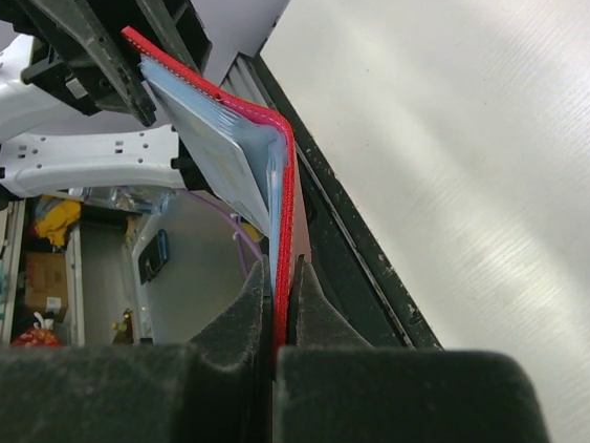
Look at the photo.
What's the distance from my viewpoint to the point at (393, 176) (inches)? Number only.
16.5
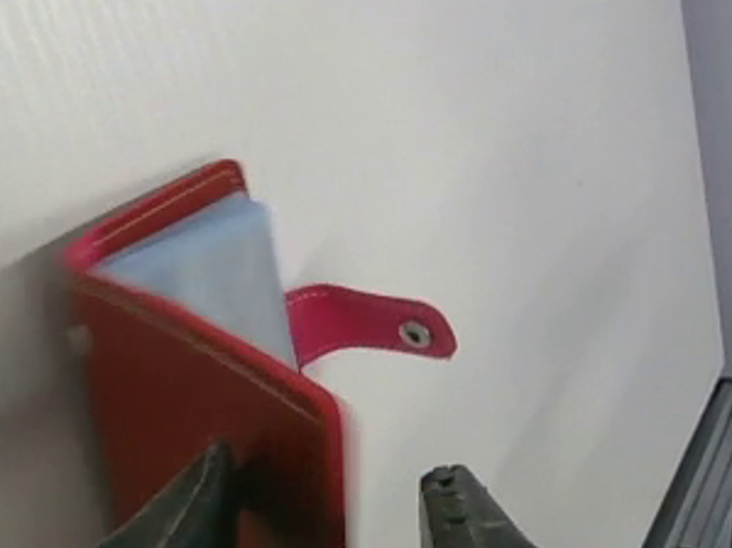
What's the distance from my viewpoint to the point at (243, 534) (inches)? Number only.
5.9
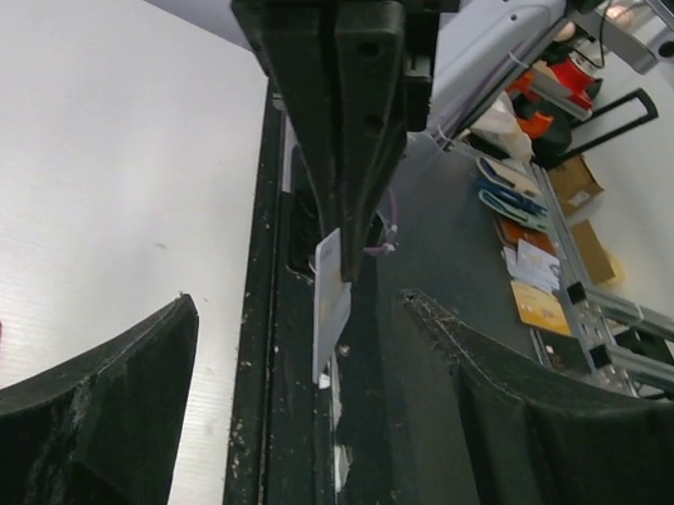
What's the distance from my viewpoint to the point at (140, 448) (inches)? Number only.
3.9
